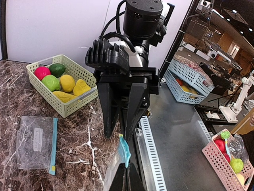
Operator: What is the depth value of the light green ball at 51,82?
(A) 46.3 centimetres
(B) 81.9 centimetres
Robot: A
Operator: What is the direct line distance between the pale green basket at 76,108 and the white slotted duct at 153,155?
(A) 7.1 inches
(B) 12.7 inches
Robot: B
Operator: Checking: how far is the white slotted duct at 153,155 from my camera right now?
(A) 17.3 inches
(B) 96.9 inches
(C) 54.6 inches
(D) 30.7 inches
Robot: A
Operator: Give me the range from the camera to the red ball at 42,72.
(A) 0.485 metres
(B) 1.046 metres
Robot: A
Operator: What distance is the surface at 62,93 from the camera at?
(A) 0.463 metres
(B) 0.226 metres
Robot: A
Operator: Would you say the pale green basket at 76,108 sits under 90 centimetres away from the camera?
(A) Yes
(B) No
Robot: A
